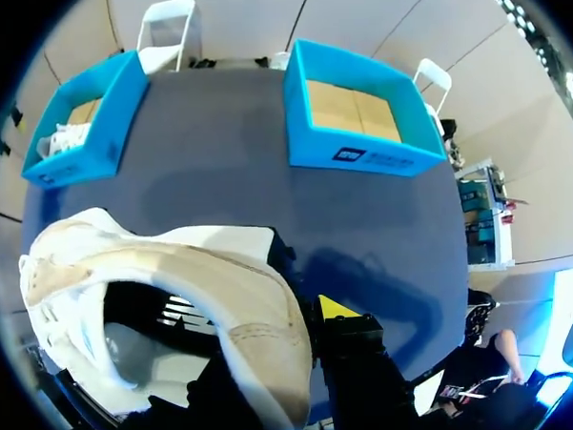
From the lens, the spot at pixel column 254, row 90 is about 0.447 m away.
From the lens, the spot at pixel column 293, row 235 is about 0.392 m away.
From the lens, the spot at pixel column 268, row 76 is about 0.468 m away.
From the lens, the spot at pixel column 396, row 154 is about 0.368 m away.
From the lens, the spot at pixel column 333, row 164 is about 0.419 m away.
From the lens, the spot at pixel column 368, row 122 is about 0.502 m away.
